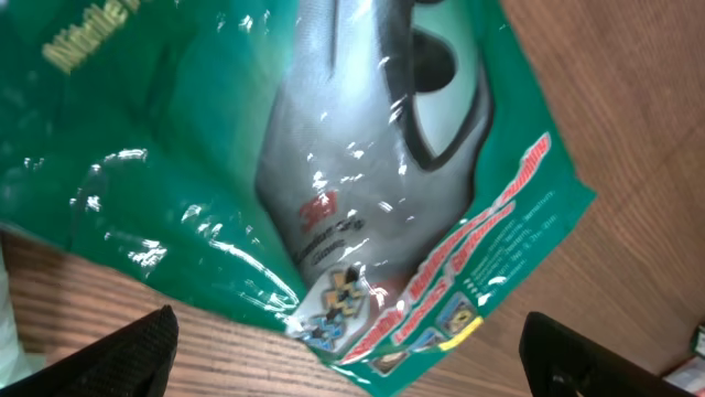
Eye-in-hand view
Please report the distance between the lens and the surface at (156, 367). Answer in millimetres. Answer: Roughly 86 mm
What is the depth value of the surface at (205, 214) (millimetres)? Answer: Roughly 91 mm
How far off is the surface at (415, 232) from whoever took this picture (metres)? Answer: Roughly 0.121 m
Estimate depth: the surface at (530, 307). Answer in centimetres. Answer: Roughly 21.3 cm
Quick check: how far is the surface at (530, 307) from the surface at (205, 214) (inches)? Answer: Roughly 7.9 in
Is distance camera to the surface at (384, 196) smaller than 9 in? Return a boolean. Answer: True
